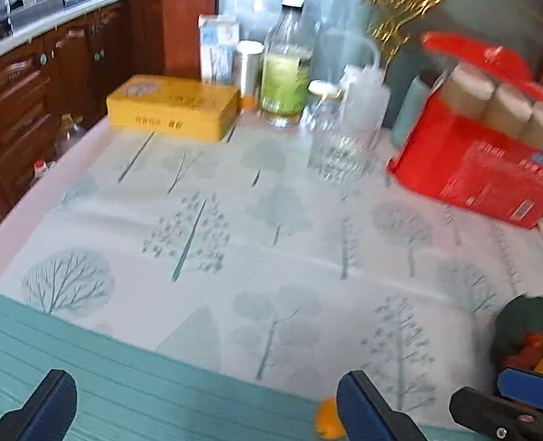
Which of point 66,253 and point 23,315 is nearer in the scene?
point 23,315

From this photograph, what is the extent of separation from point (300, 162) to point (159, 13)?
1.77 m

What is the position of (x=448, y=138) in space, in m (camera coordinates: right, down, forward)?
(0.224, -0.108, 0.409)

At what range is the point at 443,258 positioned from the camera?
16.09 inches

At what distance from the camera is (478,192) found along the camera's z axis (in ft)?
1.52

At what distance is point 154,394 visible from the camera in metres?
0.24

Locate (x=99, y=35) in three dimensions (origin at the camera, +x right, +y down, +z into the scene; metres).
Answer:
(-0.794, -0.970, 1.507)

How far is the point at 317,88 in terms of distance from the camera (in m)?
0.55

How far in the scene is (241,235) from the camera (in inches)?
14.96

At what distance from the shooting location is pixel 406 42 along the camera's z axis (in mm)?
546

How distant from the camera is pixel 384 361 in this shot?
299mm

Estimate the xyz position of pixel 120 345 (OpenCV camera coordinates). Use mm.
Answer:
(-124, 103, 269)

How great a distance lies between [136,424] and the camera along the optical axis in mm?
223

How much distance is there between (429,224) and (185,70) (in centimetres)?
47.9

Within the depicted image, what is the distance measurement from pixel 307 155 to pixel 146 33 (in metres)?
1.81

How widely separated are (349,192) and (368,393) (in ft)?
1.28

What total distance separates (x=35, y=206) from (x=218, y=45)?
1.276 feet

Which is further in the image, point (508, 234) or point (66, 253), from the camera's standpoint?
point (508, 234)

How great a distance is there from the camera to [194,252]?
0.35 metres

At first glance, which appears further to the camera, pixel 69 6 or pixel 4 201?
pixel 69 6

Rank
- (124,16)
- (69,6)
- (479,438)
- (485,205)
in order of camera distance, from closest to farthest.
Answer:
1. (479,438)
2. (485,205)
3. (69,6)
4. (124,16)

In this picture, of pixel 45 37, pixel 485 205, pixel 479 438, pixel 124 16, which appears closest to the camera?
pixel 479 438

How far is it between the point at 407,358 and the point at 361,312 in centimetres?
6.4
